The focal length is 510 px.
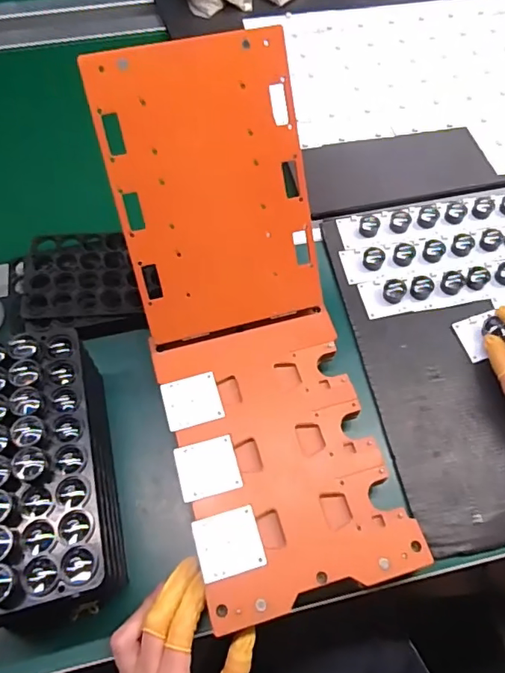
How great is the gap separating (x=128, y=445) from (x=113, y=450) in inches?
0.55

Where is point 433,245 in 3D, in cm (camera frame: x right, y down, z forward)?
(19.2, -9.6, 53.5)

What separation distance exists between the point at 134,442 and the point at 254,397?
0.12m

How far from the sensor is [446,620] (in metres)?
0.78

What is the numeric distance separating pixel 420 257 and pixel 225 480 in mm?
313

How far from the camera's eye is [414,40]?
2.331 feet

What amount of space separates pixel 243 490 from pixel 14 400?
0.18 metres

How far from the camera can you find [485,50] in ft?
2.32

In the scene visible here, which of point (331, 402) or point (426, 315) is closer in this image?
point (331, 402)

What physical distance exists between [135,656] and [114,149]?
1.245 ft

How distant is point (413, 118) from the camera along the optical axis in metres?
0.64

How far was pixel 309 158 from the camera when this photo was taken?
608 millimetres

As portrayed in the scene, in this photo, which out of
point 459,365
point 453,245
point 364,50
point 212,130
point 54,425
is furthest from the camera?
point 364,50

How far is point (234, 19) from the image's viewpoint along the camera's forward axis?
759 mm

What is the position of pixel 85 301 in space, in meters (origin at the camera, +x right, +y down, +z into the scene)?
(-0.162, -0.034, 0.491)

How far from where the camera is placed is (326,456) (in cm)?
41.6

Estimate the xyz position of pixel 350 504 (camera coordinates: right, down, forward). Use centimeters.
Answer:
(7.7, 13.3, 39.8)

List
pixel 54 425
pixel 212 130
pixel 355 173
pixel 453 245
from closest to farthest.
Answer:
pixel 54 425, pixel 212 130, pixel 453 245, pixel 355 173

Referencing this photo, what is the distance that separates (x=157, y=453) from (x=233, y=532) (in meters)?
0.11

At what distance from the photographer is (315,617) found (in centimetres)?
51.0

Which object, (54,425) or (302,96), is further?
(302,96)

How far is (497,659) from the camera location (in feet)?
2.40
